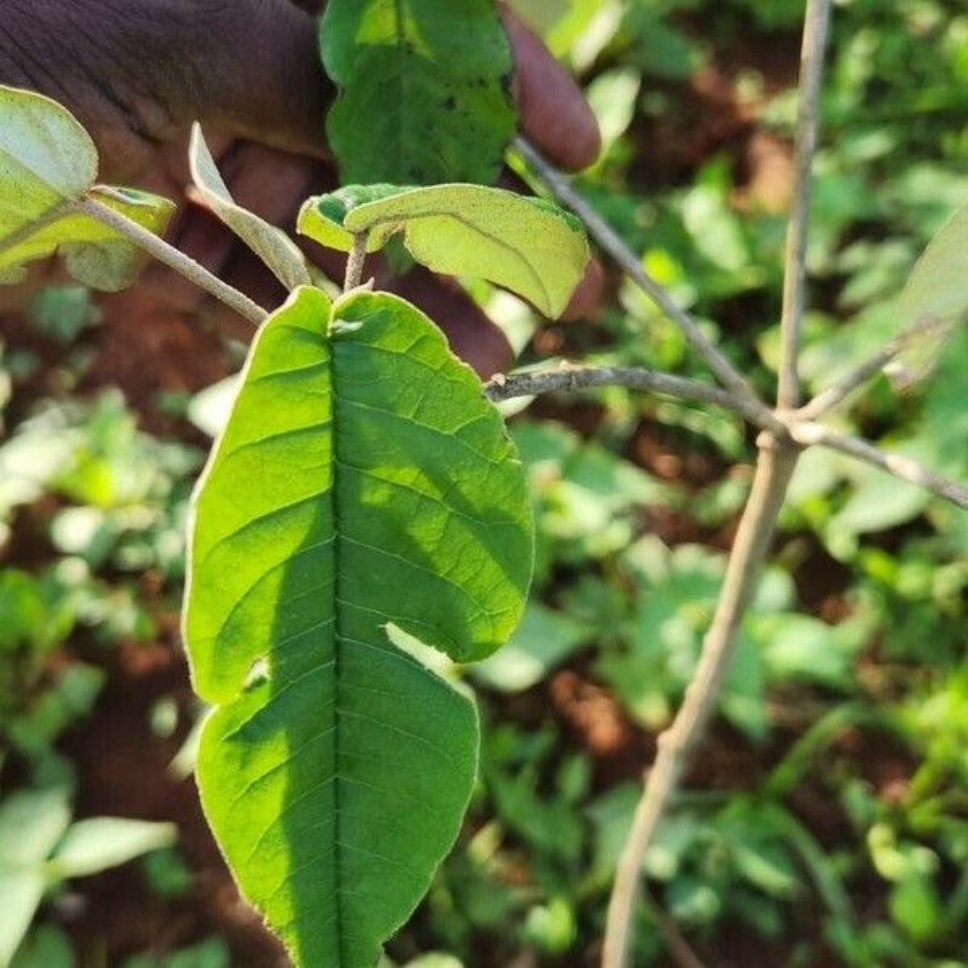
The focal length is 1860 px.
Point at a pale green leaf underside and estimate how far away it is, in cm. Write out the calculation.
Pixel: (463, 236)
Edges: (308, 204), (586, 262)
Span in the image = √((586 - 308)² + (262 - 204)²) = 284 px
Real span ≈ 4.1 cm
Depth = focal length × real span / span in the image = 1860 × 4.1 / 284 = 26.9 cm
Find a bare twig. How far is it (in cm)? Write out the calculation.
Pixel: (630, 381)
Edges: (494, 378), (781, 423)
Span in the image = √((781 - 494)² + (423 - 378)²) = 291 px
Real span ≈ 4.5 cm
Depth = focal length × real span / span in the image = 1860 × 4.5 / 291 = 28.8 cm
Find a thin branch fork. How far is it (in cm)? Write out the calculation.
Pixel: (638, 275)
Edges: (515, 139), (767, 417)
Span in the image = √((767 - 515)² + (417 - 139)²) = 375 px
Real span ≈ 6.7 cm
Depth = focal length × real span / span in the image = 1860 × 6.7 / 375 = 33.2 cm
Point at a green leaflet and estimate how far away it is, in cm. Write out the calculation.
Pixel: (317, 607)
Edges: (321, 965), (370, 297)
Span in the image = √((370 - 321)² + (965 - 297)²) = 670 px
Real span ≈ 9.1 cm
Depth = focal length × real span / span in the image = 1860 × 9.1 / 670 = 25.3 cm
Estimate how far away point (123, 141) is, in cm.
40.1
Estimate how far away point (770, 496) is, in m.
0.34
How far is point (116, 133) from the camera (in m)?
0.40
